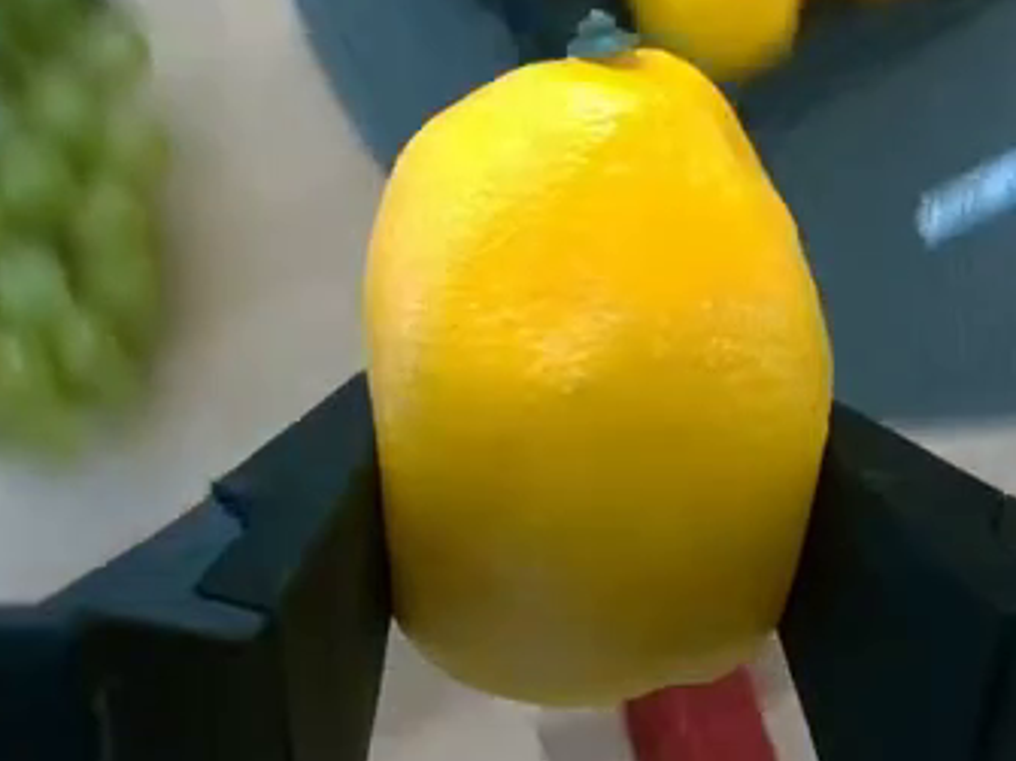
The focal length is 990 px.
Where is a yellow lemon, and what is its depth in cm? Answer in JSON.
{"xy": [592, 377], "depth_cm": 7.9}
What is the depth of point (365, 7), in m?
0.287
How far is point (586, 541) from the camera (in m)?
0.081
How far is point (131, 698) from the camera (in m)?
0.041
